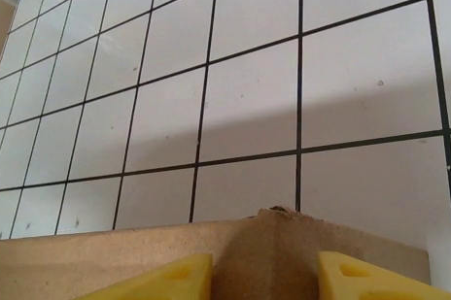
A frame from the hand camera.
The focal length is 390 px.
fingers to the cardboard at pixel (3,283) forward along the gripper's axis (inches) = 1.4
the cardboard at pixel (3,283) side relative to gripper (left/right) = left
